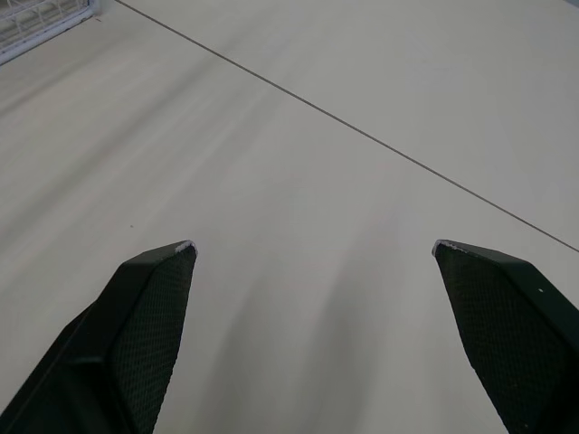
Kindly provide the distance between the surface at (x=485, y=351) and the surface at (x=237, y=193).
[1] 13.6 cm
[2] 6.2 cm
[1] 13.6 cm

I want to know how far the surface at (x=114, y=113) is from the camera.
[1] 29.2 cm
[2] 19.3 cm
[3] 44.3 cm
[2] 19.3 cm

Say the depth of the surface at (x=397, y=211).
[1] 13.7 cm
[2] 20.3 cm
[2] 20.3 cm

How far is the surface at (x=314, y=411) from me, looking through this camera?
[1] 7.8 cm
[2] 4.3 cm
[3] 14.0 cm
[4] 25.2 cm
[3] 14.0 cm

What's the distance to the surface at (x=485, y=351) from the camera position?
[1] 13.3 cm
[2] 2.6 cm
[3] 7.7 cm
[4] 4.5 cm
[3] 7.7 cm

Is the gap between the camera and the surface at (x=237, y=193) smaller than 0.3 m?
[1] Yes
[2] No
[1] Yes

